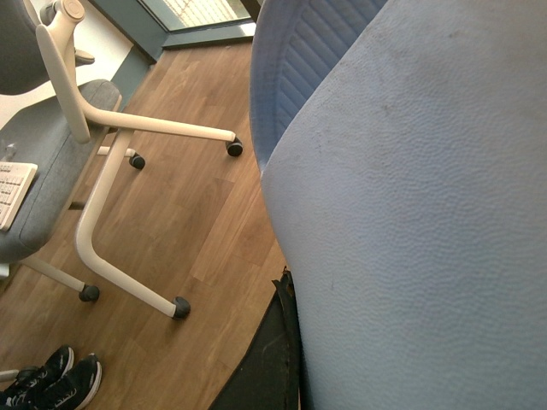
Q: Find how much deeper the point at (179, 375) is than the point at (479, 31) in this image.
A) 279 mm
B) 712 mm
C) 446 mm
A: B)
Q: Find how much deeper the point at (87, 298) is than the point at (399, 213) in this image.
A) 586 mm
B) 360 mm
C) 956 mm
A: C)
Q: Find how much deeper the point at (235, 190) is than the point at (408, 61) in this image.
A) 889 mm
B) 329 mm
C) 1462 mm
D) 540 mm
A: A)
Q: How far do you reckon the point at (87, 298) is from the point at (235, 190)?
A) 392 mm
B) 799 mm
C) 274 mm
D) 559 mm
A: D)
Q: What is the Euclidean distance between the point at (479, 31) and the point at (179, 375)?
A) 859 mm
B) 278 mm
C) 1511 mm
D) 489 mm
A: A)
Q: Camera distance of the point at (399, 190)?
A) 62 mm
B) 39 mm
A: A)
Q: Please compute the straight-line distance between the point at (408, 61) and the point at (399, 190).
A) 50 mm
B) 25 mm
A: B)
